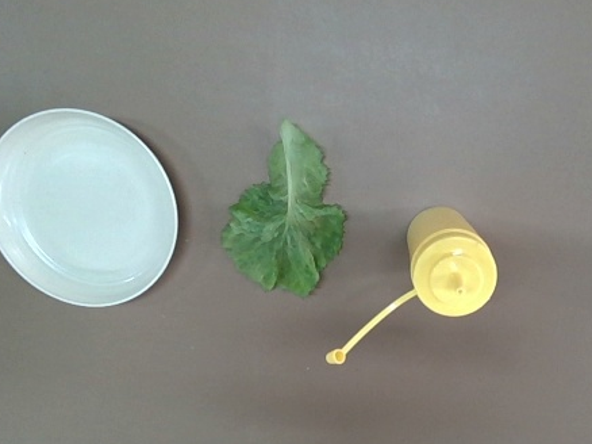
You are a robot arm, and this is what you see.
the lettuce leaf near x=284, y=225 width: 11.1 cm
